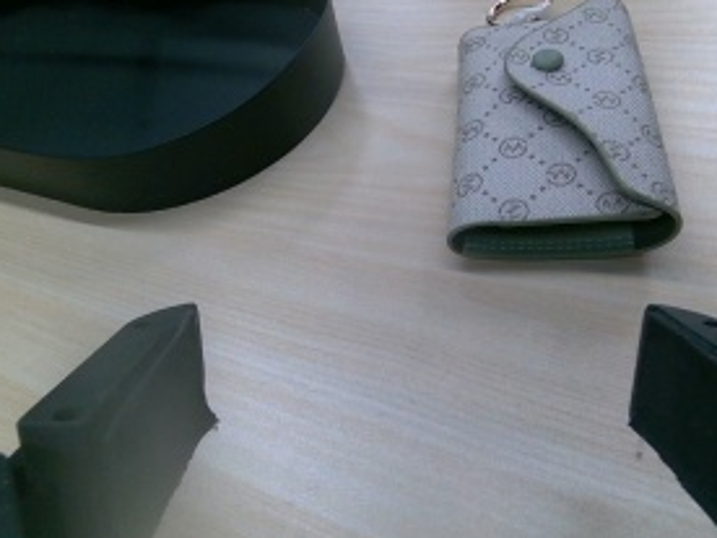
The beige patterned key pouch: how wide? Answer: 0.063 meters
Report the depth value at the beige patterned key pouch. Answer: 0.167 meters
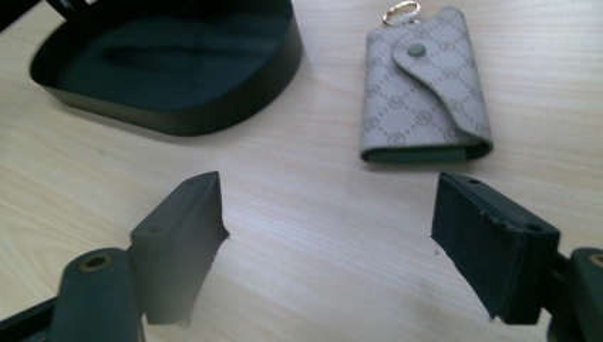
Report the depth value at the beige patterned key pouch. Answer: 0.162 meters
